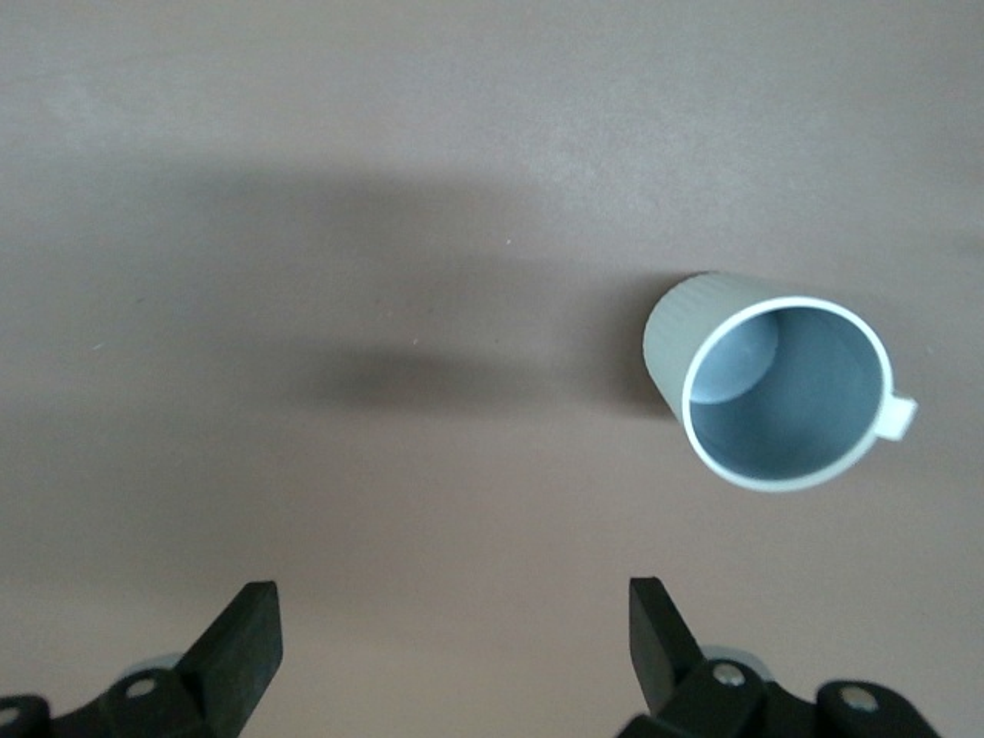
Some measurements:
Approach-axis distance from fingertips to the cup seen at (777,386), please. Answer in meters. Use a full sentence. For the fingertips to be even with the cup seen at (777,386), the arm must advance 0.149 m.
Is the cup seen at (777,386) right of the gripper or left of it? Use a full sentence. To grasp the cup seen at (777,386), the jaws have to slide right.
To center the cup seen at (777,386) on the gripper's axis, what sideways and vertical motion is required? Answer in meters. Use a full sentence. The sideways and vertical offset from the gripper's axis to the cup seen at (777,386) is 0.159 m to the right and 0.035 m up.
